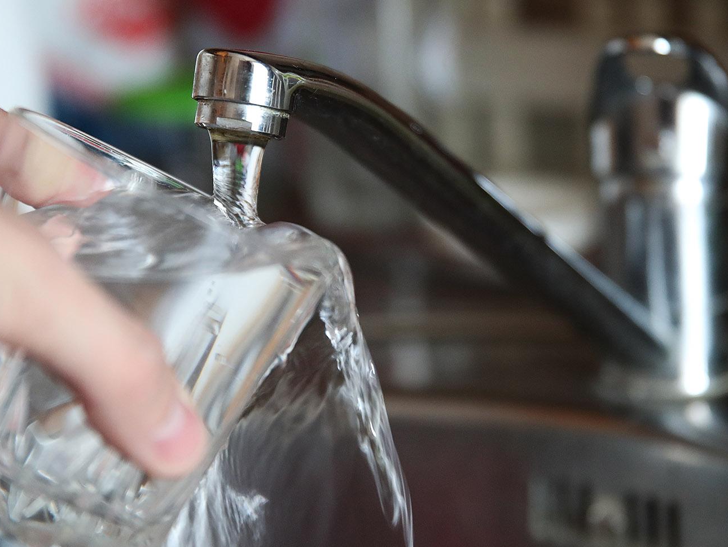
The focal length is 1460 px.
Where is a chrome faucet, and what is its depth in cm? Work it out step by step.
Location: (627, 161)
Endpoints: (198, 83), (727, 261)
Size in the image = √((727 − 198)² + (261 − 83)²) = 558 px
Real size ≈ 18.5 cm
Depth = focal length × real size ÷ size in the image = 1460 × 18.5 ÷ 558 = 48.4 cm
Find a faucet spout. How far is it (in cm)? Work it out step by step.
Location: (421, 182)
Endpoints: (206, 49), (668, 342)
Size in the image = √((668 − 206)² + (342 − 49)²) = 547 px
Real size ≈ 15.5 cm
Depth = focal length × real size ÷ size in the image = 1460 × 15.5 ÷ 547 = 41.4 cm
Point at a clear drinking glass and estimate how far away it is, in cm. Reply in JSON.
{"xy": [40, 419], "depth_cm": 31.1}
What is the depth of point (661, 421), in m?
0.52
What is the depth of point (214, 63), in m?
0.34
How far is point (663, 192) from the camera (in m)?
0.50
